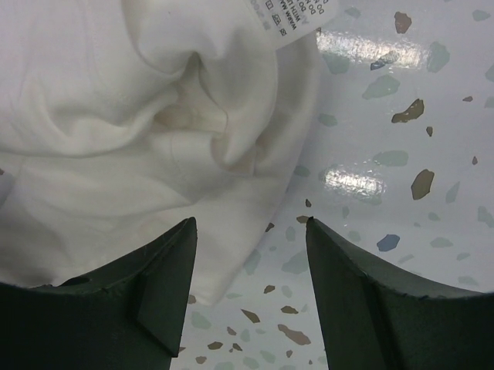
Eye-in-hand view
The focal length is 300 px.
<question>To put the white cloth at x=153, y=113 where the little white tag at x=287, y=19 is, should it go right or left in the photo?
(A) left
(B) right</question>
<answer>(B) right</answer>
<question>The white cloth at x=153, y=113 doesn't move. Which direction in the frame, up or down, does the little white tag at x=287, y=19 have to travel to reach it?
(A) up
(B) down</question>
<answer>(B) down</answer>
